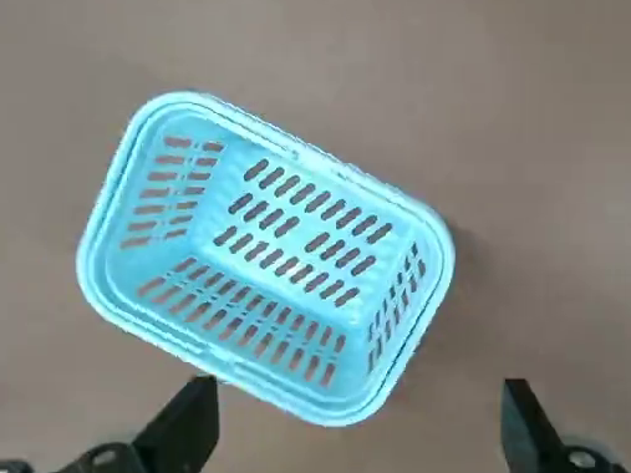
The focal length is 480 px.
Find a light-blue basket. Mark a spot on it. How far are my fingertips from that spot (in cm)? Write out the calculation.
Where the fingertips would meet: pixel (362, 386), depth ≈ 15.6 cm
Light-blue basket: pixel (263, 253), depth ≈ 62.5 cm
Forward = object depth - fingertip depth = 62.5 - 15.6 = 46.9 cm
Right of the fingertips ≈ -15.3 cm
Down from the fingertips ≈ -2.0 cm
Total distance = √(forward² + right² + down²) = √(46.9² + (-15.3)² + (-2.0)²) = 49.4 cm
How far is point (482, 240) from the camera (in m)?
0.61
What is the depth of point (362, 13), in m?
0.58
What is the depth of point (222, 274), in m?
0.61
